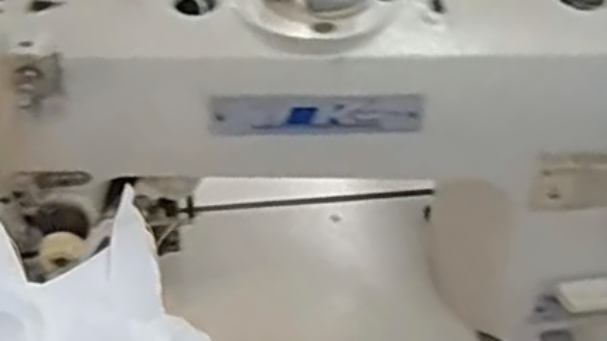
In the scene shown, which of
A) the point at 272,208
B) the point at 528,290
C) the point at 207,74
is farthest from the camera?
the point at 272,208

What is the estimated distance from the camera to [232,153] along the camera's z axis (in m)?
0.430

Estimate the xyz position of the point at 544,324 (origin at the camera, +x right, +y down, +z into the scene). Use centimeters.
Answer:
(15.8, 10.1, 53.5)

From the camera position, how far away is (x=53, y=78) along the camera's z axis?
15.55 inches

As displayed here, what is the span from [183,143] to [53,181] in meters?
0.068

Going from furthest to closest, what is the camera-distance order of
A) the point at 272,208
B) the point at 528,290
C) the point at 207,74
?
1. the point at 272,208
2. the point at 528,290
3. the point at 207,74

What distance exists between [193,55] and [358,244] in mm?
272

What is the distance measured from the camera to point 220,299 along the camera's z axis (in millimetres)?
563

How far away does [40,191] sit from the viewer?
433 mm

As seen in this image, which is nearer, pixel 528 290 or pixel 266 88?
pixel 266 88

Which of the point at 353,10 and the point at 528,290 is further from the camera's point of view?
the point at 528,290

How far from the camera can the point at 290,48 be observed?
1.323 ft

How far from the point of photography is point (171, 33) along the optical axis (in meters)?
0.407

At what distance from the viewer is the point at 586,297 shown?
48.5cm

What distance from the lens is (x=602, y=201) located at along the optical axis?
46.2 cm

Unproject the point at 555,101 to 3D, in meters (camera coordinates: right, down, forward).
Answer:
(0.129, -0.036, 0.424)

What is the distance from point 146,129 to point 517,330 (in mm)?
275

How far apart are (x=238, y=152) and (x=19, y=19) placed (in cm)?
11.6

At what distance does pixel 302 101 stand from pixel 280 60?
0.072ft

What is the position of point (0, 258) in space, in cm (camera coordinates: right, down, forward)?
(-11.2, 3.3, 32.5)

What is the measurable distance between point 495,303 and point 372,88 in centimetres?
19.4

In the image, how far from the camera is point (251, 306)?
572mm

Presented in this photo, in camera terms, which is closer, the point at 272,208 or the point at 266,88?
the point at 266,88
